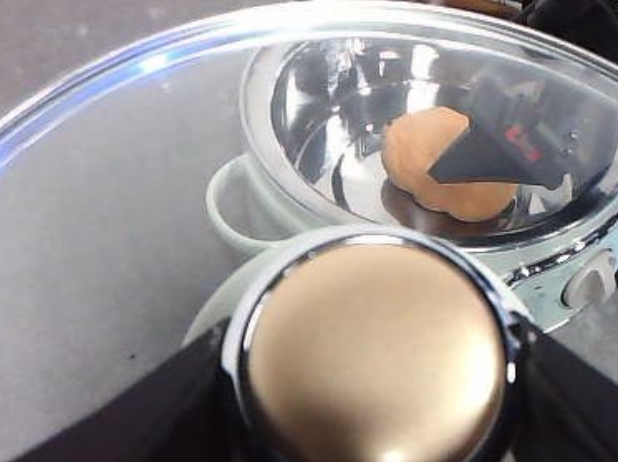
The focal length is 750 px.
sensor-to-surface at 219,85 distance: 628 millimeters
farther target (the potato seen at 426,151, the surface at 24,358): the surface at 24,358
range offset the surface at 405,204 behind the surface at 264,381: 292 millimeters
the steamer seen at 559,269 camera depth: 391 millimeters
the surface at 270,45 vs the surface at 569,411 depth delta: 93 millimeters
measured depth of the surface at 443,451: 99 millimeters
distance the steamer seen at 559,269 to the surface at 443,451: 313 millimeters
